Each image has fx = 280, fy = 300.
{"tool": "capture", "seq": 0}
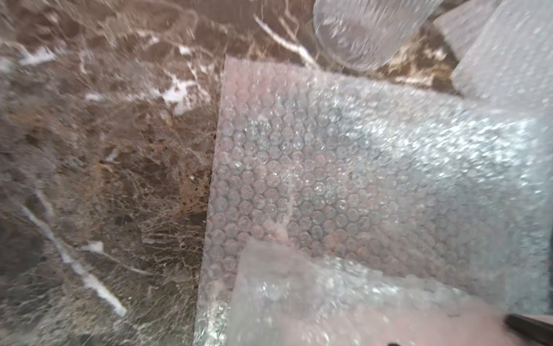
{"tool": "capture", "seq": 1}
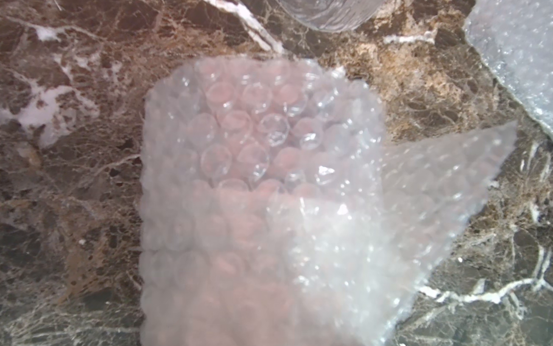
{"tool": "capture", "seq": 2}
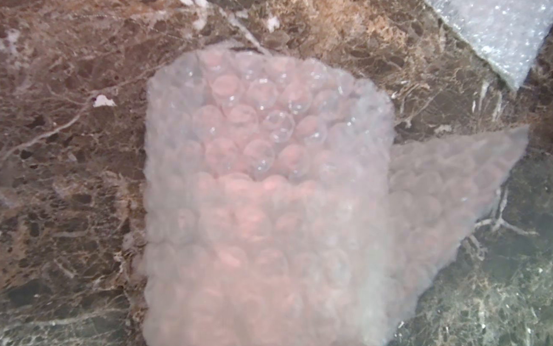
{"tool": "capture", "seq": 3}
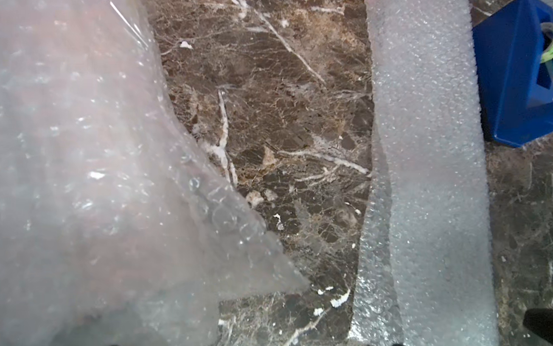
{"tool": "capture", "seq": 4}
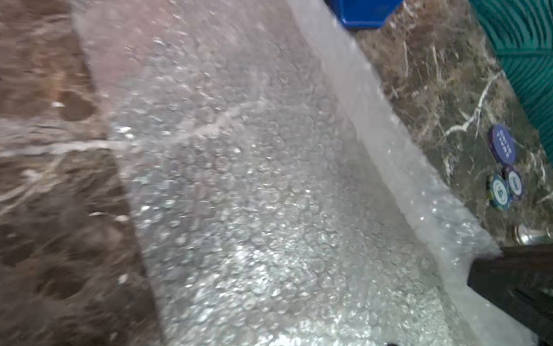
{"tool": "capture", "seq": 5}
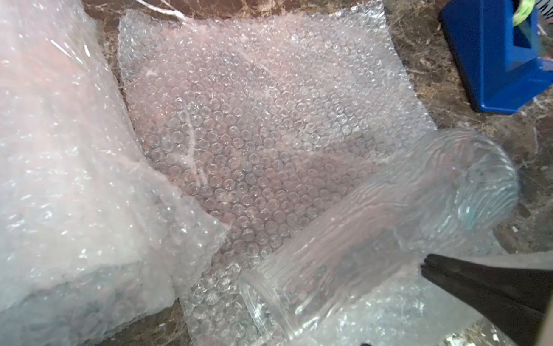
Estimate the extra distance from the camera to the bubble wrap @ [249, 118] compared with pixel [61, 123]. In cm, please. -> 13.5
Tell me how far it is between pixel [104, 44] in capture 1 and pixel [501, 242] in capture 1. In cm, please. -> 27.9
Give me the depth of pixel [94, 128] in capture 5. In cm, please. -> 13.7
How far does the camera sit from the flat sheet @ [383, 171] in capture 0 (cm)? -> 25.0
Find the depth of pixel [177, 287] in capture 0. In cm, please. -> 17.3
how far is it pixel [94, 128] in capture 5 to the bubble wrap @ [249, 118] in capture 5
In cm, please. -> 14.3
